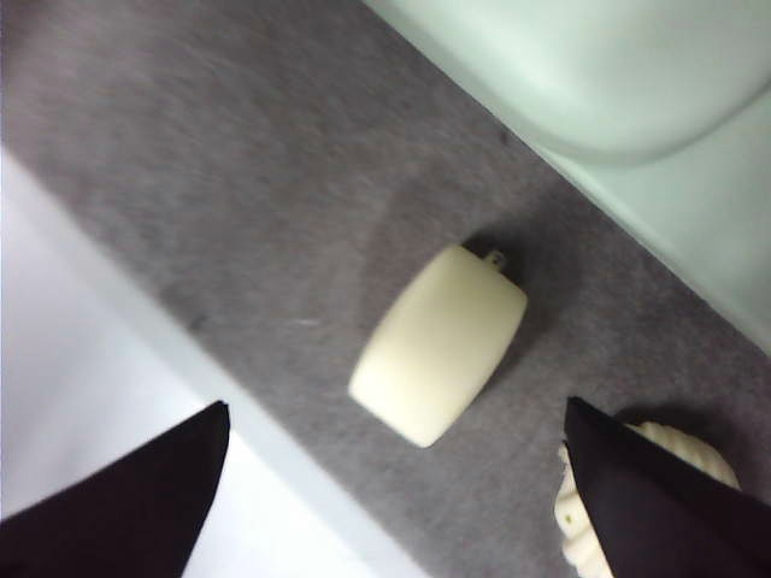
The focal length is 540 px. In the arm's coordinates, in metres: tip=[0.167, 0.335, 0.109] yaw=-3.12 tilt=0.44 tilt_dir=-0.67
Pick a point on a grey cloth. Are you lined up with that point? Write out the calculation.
Grey cloth: at (269, 157)
Going straight down, the gripper lands at: (443, 374)
Offset right in the image ≈ -0.078 m
Offset up in the image ≈ 0.071 m
Image right, in the arm's axes = (cos(yaw), sin(yaw)) = (cos(-3.12), sin(-3.12)) = (-1.000, -0.022)
Image up, in the arm's axes = (-sin(yaw), cos(yaw)) = (0.022, -1.000)
Move = offset right · image right + offset up · image up = -0.078 · (-1.000, -0.022) + 0.071 · (0.022, -1.000) = (0.080, -0.069) m
Goal = tip + move = (0.167, 0.335) + (0.080, -0.069) = (0.247, 0.266) m
Length of the move = √(0.080² + (-0.069)²) = 0.106 m
Lined up (within 0.02 m)? 0.106 ≥ 0.02, so no
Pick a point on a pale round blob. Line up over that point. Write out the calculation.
Pale round blob: at (582, 548)
Going straight down, the gripper lands at: (443, 374)
Offset right in the image ≈ 0.042 m
Offset up in the image ≈ -0.059 m
Image right, in the arm's axes = (cos(yaw), sin(yaw)) = (cos(-3.12), sin(-3.12)) = (-1.000, -0.022)
Image up, in the arm's axes = (-sin(yaw), cos(yaw)) = (0.022, -1.000)
Move = offset right · image right + offset up · image up = 0.042 · (-1.000, -0.022) + (-0.059) · (0.022, -1.000) = (-0.043, 0.058) m
Goal = tip + move = (0.167, 0.335) + (-0.043, 0.058) = (0.124, 0.393) m
Length of the move = √((-0.043)² + 0.058²) = 0.072 m
Lined up to begin with (within 0.02 m)? 0.072 ≥ 0.02, so no
